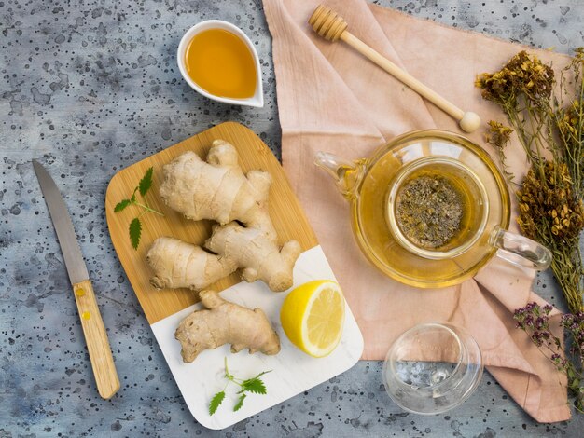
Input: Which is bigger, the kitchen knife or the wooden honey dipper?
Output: The kitchen knife.
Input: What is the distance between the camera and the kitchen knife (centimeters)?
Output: About 69.2 cm.
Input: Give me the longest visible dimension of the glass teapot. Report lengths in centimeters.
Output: About 20.3 cm.
